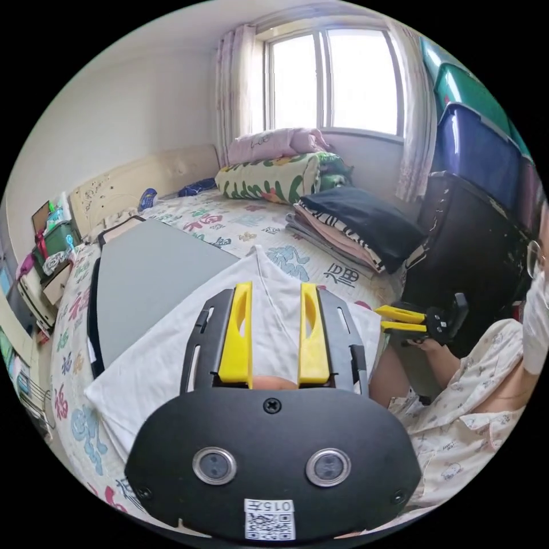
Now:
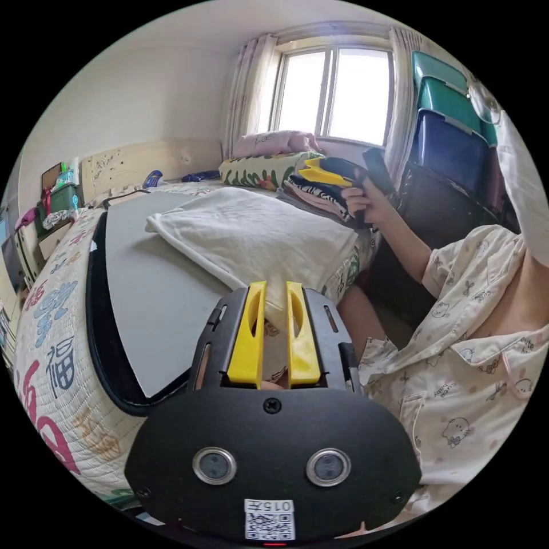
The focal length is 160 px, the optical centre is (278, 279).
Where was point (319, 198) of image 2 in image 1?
[343, 236]
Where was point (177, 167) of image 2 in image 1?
[171, 181]
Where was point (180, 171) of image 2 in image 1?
[175, 184]
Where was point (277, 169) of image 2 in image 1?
[282, 179]
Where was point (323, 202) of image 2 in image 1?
[348, 244]
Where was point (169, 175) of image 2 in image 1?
[164, 191]
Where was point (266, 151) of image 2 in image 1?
[265, 155]
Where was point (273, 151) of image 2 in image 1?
[274, 155]
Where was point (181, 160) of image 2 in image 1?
[175, 172]
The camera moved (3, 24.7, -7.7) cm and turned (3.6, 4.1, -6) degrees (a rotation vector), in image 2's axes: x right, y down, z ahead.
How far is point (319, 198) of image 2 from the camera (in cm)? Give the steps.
Match in image 1: (343, 236)
Lens distortion: too large to triangulate
Estimated depth ≈ 63.8 cm
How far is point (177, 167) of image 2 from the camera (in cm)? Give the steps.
Match in image 1: (171, 181)
Lens distortion: too large to triangulate
Estimated depth ≈ 180.6 cm
